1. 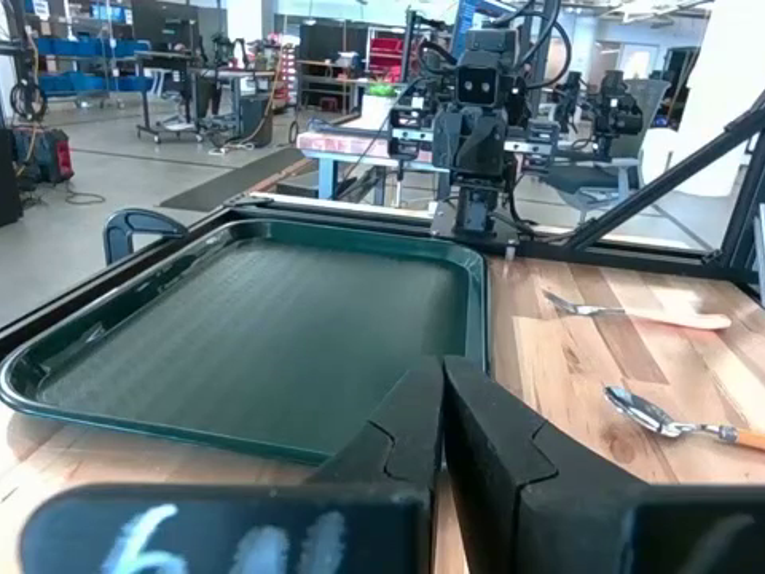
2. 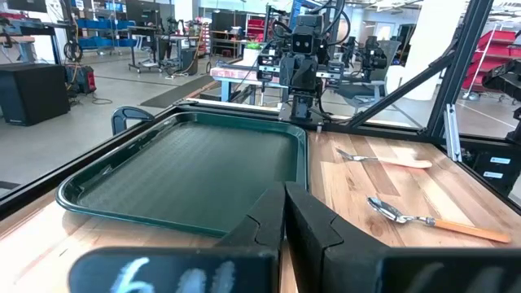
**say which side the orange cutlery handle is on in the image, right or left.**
right

